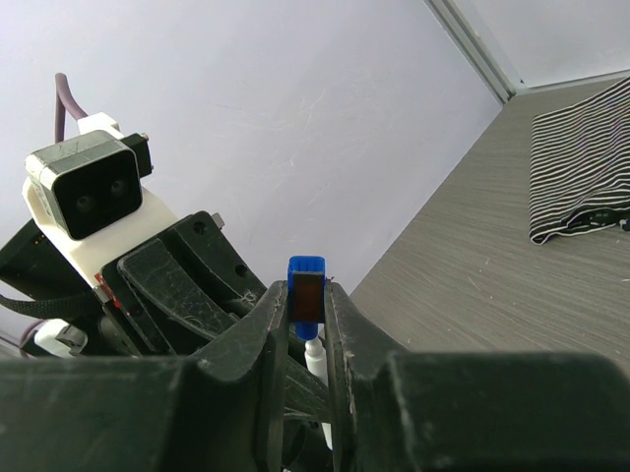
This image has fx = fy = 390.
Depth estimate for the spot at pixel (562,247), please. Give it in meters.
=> Roughly 0.488 m from the viewpoint.
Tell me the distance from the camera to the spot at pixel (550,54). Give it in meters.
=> Looks like 0.698 m.
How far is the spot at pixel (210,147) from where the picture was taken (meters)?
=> It's roughly 0.710 m from the lens.
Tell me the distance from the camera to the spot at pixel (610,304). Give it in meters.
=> The spot at pixel (610,304) sits about 0.402 m away.
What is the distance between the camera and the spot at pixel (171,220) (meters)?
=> The camera is 0.220 m from the spot at pixel (171,220).
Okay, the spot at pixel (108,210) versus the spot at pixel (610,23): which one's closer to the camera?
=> The spot at pixel (108,210), by the look of it.
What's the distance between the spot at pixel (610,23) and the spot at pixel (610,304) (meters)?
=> The distance is about 0.459 m.
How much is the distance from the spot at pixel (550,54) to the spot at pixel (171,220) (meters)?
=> I get 0.778 m.
